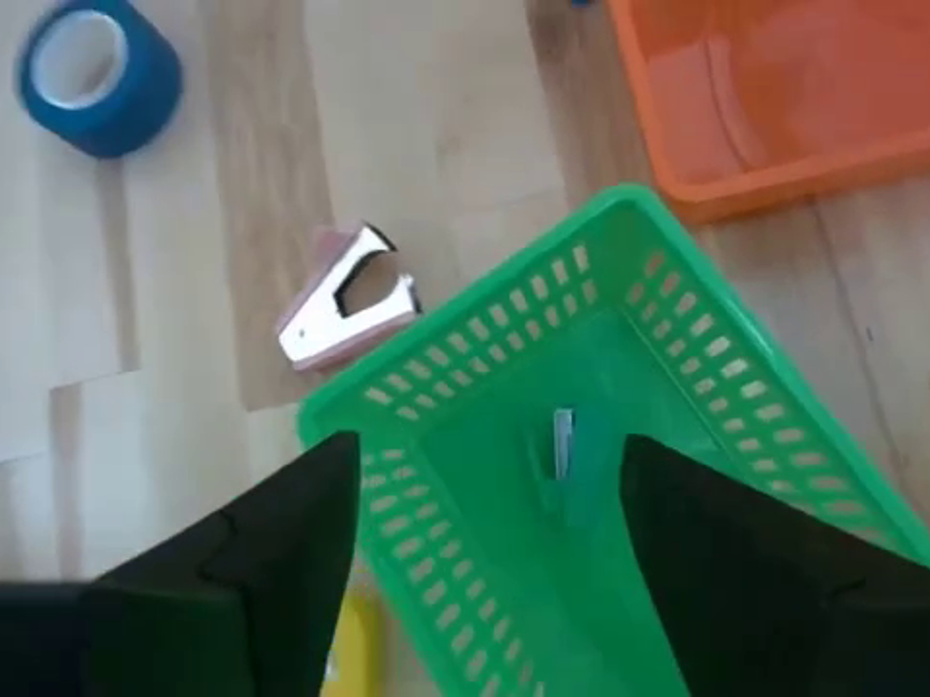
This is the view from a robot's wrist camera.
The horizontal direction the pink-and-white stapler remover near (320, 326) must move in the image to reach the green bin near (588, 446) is right.
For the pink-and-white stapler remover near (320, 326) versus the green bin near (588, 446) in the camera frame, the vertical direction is up.
